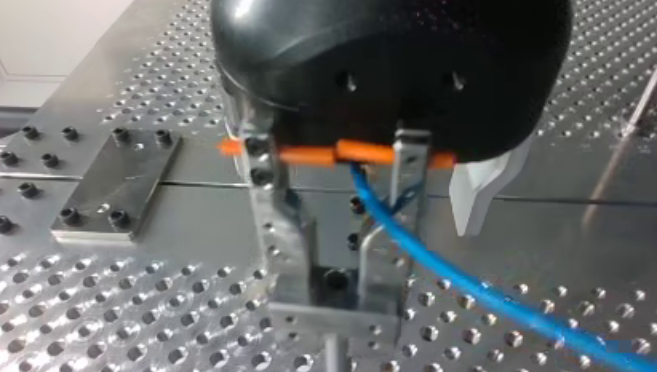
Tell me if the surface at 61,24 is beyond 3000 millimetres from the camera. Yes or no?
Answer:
No
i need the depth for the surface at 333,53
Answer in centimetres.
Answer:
7.9 centimetres
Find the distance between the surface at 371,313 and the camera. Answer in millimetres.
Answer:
107 millimetres
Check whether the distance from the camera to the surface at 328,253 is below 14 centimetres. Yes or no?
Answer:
No
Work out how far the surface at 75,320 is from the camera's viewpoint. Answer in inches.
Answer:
9.7 inches
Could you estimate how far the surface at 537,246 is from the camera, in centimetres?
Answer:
27.5 centimetres
